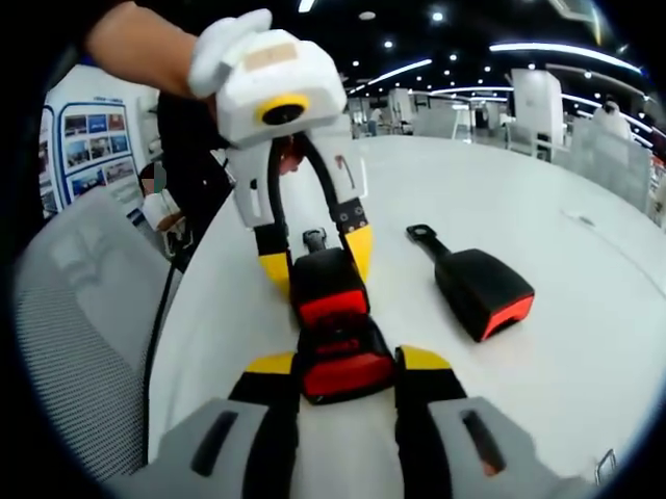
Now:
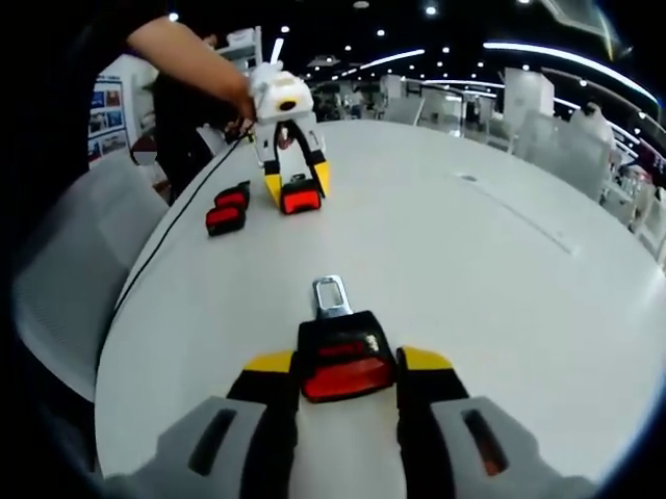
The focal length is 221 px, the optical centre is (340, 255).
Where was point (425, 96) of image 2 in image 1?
[433, 107]
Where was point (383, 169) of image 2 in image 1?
[510, 212]
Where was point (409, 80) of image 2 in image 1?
[416, 92]
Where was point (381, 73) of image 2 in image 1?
[389, 87]
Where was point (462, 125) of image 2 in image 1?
[473, 133]
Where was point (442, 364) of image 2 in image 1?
on the gripper
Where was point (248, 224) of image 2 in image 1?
hidden
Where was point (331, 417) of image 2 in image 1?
moved
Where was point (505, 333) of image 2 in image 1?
out of view
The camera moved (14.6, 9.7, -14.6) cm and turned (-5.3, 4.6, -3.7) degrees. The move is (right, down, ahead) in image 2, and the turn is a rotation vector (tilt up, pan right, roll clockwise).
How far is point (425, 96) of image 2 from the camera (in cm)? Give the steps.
Match in image 1: (433, 107)
Lens distortion: too large to triangulate
Depth: about 444.8 cm
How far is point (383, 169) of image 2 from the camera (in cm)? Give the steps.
Match in image 1: (510, 212)
Lens distortion: too large to triangulate
Depth: about 40.3 cm
